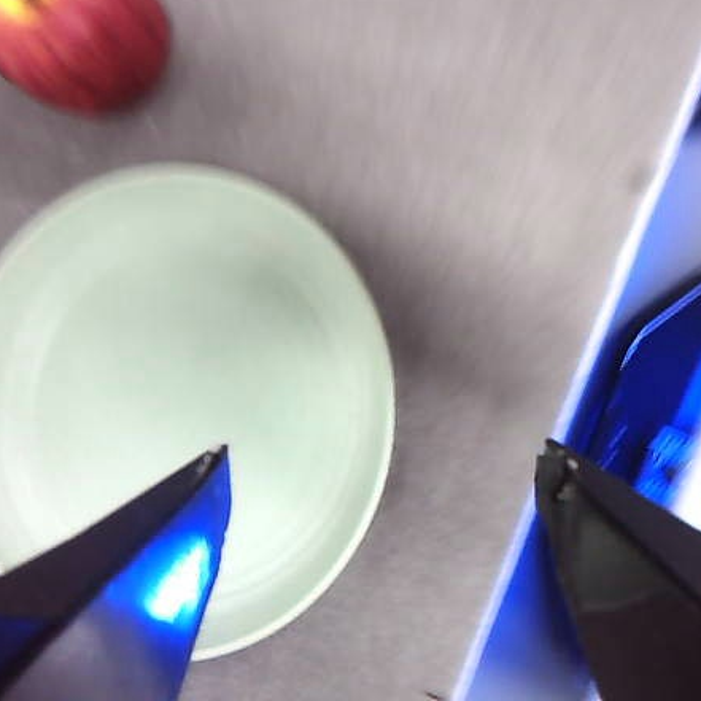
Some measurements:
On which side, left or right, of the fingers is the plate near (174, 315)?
left
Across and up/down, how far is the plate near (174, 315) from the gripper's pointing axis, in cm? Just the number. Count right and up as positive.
[-9.6, -4.1]
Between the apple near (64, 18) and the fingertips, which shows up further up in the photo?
The apple near (64, 18).
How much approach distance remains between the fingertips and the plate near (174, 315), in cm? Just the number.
19.4
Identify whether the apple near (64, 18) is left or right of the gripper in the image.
left
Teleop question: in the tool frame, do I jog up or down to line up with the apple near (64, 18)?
up
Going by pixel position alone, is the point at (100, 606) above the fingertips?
No.
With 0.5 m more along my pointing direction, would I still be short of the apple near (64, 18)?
No.
